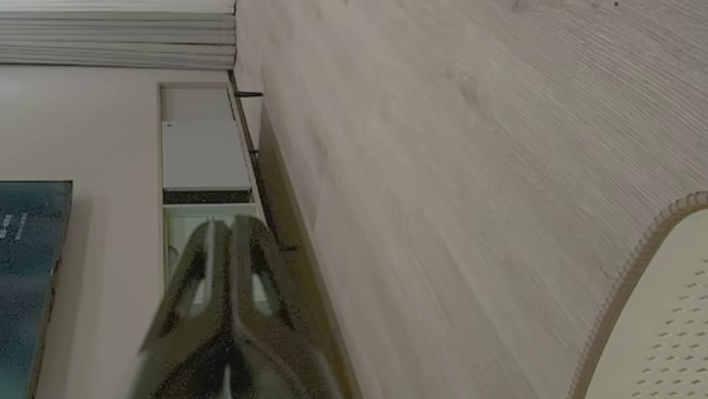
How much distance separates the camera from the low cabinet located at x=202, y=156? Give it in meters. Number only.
2.38

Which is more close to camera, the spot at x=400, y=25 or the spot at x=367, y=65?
spot at x=400, y=25

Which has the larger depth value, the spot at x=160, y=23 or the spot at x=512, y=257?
spot at x=160, y=23

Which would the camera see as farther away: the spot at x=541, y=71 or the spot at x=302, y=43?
spot at x=302, y=43

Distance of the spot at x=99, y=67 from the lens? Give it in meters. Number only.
3.88

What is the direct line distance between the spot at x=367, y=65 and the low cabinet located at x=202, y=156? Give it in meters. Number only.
1.04

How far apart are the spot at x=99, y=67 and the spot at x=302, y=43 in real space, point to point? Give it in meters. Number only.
2.21

